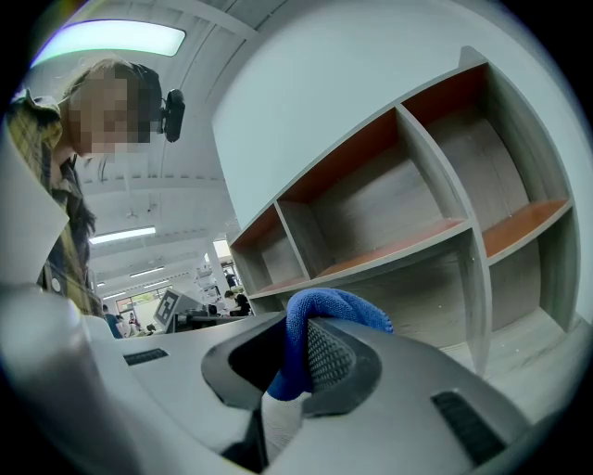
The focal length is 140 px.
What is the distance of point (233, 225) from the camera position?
11.946ft

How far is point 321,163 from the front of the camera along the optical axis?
253 millimetres

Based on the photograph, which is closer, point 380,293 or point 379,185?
point 379,185

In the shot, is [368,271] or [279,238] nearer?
[368,271]

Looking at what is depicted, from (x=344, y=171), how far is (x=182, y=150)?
6.954 ft

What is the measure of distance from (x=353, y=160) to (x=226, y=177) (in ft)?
2.413

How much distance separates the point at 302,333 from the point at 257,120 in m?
0.787

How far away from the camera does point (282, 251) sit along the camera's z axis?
53.2cm

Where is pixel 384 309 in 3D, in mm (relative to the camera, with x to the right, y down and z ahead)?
(245, 189, 325)

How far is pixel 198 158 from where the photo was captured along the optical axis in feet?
5.153

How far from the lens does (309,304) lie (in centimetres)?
9.4

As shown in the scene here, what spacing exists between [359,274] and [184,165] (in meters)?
2.415

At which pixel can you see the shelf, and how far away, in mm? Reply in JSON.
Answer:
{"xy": [408, 186], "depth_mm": 255}

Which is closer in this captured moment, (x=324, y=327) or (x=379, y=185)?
(x=324, y=327)

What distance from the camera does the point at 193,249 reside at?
3.727 meters

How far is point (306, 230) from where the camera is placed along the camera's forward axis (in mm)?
363

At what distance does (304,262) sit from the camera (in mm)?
307

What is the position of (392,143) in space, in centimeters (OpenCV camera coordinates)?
(22.2, -22.5, 24.6)
